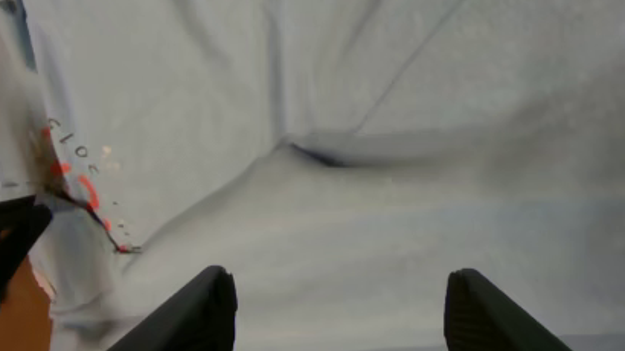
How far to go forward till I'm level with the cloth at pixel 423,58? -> About 0.117 metres along the axis.
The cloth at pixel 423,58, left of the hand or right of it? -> The answer is right.
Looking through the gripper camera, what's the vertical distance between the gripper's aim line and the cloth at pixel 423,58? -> A correction of 0.009 metres up.
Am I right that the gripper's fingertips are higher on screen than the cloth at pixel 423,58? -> No.
